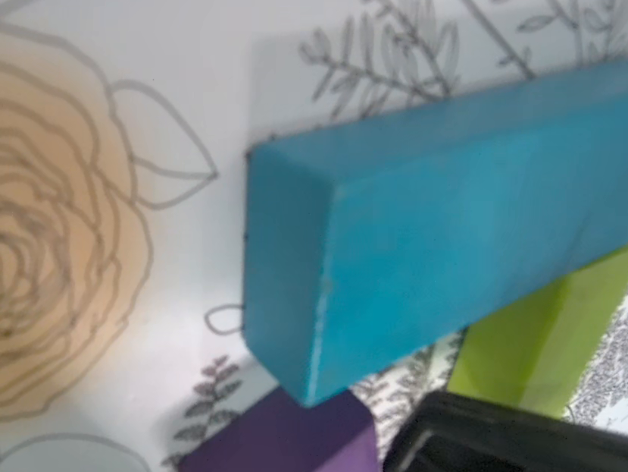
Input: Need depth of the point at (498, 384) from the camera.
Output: 11.7 cm
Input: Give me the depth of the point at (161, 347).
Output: 6.4 cm
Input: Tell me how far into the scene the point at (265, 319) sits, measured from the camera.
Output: 6.8 cm
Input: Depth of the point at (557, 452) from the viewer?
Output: 8.4 cm
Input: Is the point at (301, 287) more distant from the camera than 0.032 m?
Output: Yes
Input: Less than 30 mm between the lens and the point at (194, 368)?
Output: No
